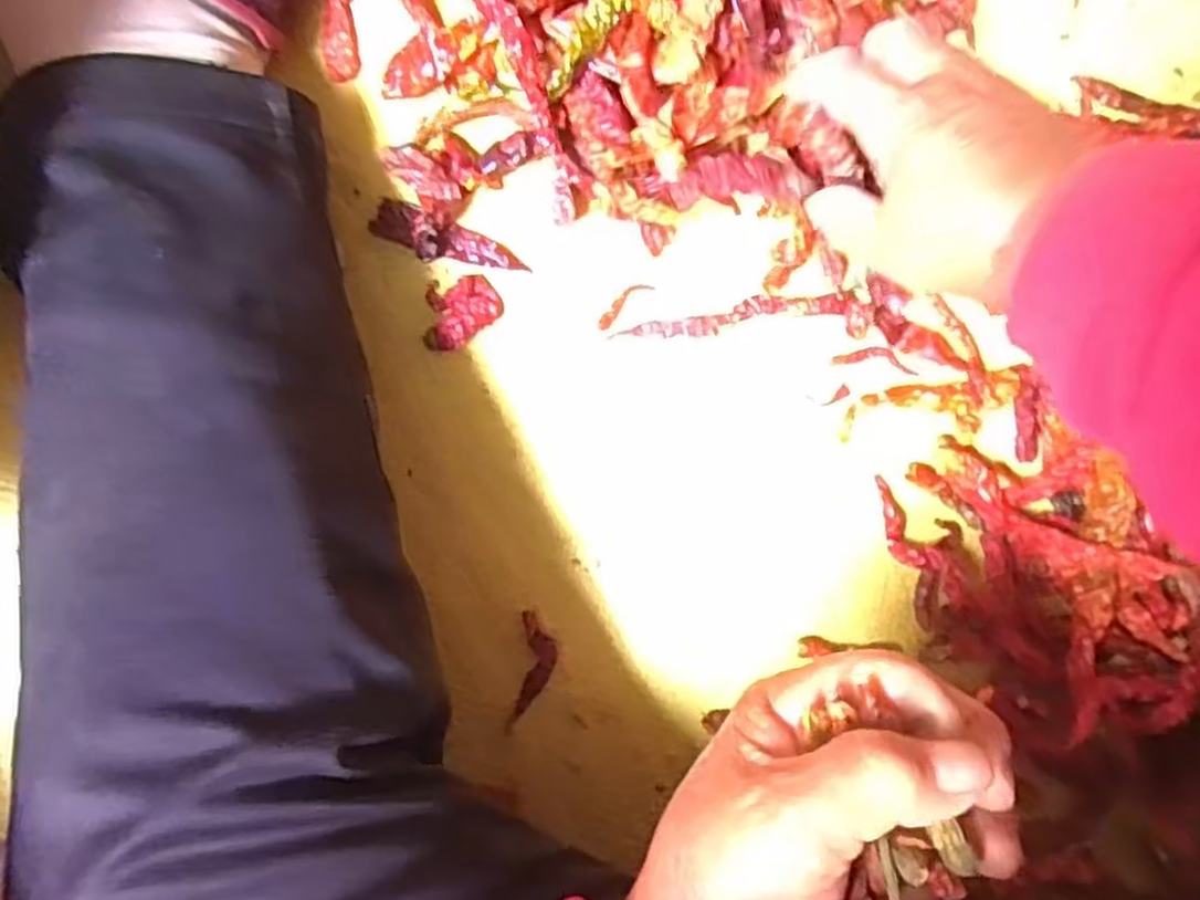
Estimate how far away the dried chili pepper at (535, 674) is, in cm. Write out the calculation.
Edges: (526, 609), (509, 732)
Physical span ≈ 5.2 cm
Span in the image = √((526 - 509)² + (732 - 609)²) = 124 px
Focal length ≈ 830 px
Distance from the camera = focal length · physical span / span in the image = 830 · 5.2 / 124 = 34.8 cm
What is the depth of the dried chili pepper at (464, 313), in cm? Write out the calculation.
Edges: (427, 303), (504, 303)
Physical span ≈ 3.2 cm
Span in the image = 504 - 427 = 77 px
Distance from the camera = focal length · physical span / span in the image = 830 · 3.2 / 77 = 34.5 cm
